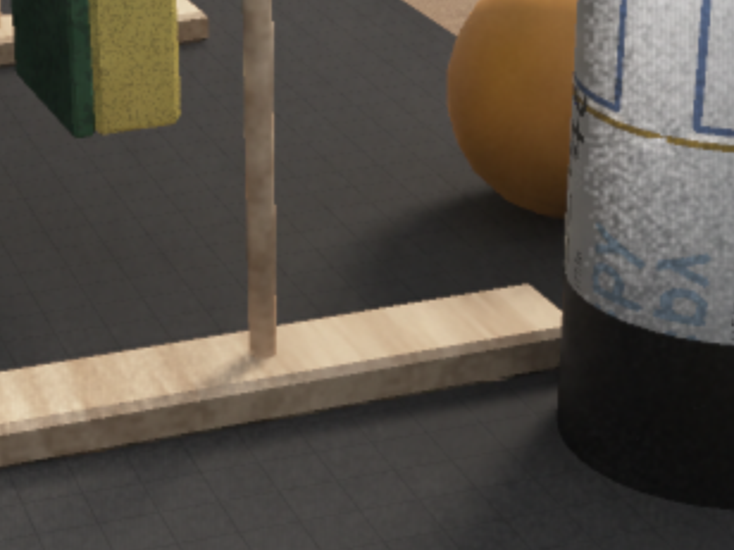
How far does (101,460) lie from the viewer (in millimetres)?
469

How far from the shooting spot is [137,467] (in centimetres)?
46.7

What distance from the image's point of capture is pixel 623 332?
0.449 m

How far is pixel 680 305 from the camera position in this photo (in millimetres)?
438

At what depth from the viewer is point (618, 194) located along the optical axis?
439mm

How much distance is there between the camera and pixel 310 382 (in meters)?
0.486

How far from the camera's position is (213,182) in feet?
2.078

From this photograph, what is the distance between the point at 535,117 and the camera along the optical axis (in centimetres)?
56.5

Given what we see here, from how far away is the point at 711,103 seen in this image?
1.373ft
